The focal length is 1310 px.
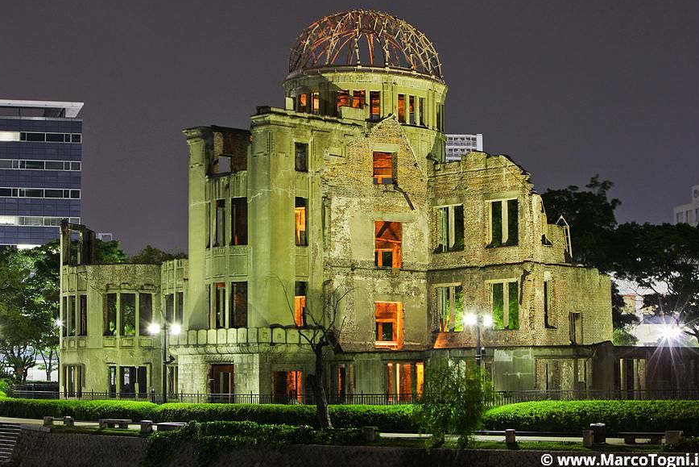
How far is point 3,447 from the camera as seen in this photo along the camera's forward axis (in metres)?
55.4

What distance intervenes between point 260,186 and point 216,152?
200 inches

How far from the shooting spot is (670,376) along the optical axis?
63100 mm

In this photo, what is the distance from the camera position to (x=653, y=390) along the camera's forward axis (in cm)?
5297

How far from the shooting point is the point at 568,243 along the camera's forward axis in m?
68.1

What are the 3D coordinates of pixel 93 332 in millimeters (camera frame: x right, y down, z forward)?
(-14656, 5678, 74943)

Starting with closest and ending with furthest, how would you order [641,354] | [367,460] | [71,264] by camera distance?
[367,460] → [641,354] → [71,264]

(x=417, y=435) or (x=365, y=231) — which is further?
(x=365, y=231)

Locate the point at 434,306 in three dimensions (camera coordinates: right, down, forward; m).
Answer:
(4.53, 3.86, 69.69)

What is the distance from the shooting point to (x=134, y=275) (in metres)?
75.0

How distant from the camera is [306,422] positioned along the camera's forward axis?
52.3 metres

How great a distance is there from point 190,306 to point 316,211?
27.7 feet

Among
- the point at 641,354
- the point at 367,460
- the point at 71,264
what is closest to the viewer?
the point at 367,460

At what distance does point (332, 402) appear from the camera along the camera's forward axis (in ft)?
204

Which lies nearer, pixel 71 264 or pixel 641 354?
pixel 641 354

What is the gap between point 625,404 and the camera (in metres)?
46.2

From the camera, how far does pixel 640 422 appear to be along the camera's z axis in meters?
45.4

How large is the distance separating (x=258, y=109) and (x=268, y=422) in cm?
1851

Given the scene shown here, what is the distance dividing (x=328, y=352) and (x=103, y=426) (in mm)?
15583

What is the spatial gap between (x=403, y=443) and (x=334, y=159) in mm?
26985

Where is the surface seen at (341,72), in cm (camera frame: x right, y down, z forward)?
(-47, -884, 7212)

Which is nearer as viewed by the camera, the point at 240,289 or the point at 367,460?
the point at 367,460

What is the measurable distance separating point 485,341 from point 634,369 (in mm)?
7415
